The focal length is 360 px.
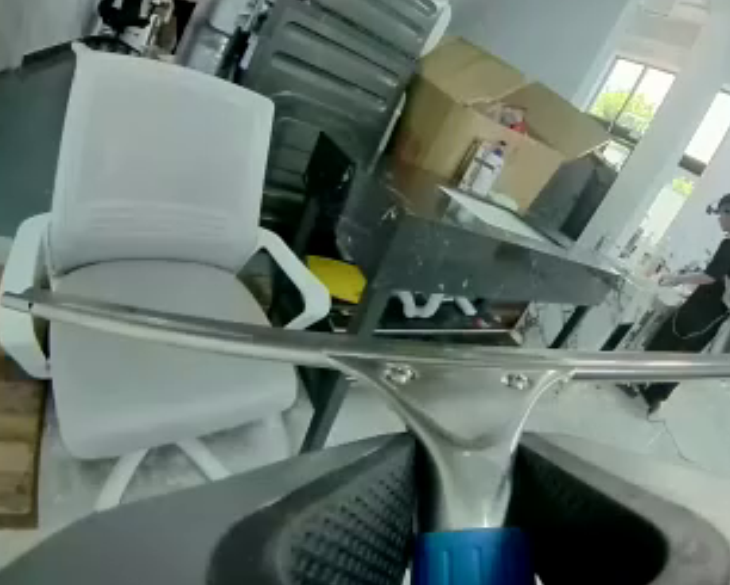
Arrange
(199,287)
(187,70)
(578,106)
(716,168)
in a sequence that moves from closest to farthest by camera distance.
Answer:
(187,70) → (199,287) → (578,106) → (716,168)

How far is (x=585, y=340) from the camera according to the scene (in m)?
1.616

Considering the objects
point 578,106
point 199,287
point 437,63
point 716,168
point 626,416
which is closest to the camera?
point 199,287

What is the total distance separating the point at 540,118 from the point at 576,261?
37.08 inches

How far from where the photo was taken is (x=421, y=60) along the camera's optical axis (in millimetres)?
1274

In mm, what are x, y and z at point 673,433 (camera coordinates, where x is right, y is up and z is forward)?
(2127, -1091, 1908)

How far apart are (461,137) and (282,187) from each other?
65.2cm

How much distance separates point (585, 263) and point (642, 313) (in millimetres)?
1175

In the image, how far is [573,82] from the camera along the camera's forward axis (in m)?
1.403

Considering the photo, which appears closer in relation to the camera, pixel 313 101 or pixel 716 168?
pixel 313 101

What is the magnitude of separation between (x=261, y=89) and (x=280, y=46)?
0.469 feet

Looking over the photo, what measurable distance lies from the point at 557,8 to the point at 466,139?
1.339 m

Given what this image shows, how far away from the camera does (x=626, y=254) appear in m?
2.103

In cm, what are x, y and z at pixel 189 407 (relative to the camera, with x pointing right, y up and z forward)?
(-33.5, -21.5, 67.7)

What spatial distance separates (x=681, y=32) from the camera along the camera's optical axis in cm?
180.3

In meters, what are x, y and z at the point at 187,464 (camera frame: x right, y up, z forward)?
(-0.495, -0.462, 0.945)

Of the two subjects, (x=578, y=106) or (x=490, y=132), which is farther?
(x=578, y=106)

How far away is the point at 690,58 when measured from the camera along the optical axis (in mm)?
1457

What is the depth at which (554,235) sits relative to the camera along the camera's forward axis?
116.4 centimetres

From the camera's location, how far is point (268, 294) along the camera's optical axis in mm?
1233

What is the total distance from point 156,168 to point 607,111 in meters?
4.248

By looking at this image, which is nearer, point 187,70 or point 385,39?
point 187,70

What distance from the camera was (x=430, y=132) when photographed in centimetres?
119.4
